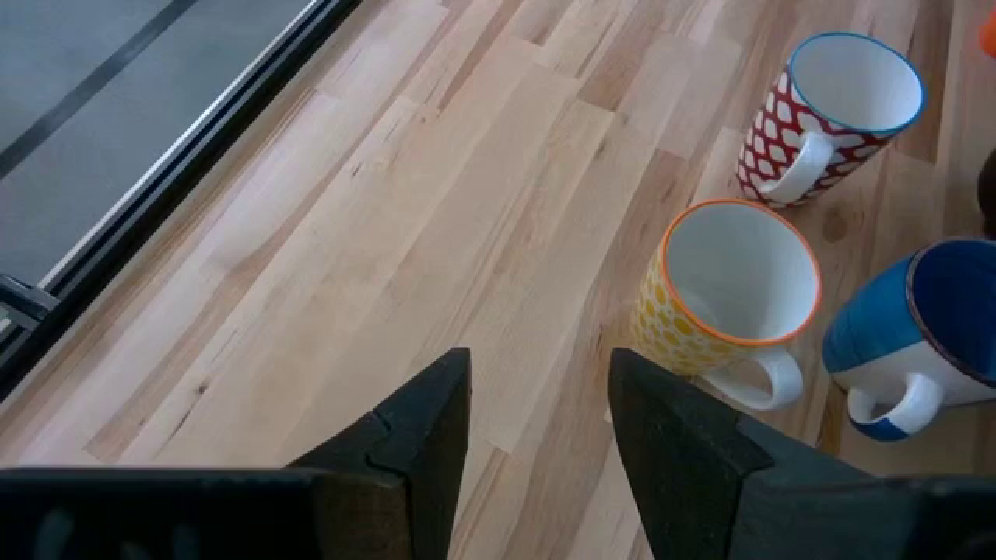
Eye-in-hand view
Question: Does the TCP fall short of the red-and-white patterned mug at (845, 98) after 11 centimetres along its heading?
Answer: yes

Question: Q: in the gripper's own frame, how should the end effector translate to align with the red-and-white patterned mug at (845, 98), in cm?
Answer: right by 22.2 centimetres / up by 5.9 centimetres

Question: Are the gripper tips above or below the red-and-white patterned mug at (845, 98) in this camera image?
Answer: below

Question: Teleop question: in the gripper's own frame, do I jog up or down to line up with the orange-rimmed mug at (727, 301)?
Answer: down

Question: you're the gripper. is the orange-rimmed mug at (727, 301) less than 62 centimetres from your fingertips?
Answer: yes

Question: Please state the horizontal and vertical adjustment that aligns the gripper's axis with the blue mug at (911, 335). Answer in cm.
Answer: right by 20.7 centimetres / down by 6.0 centimetres

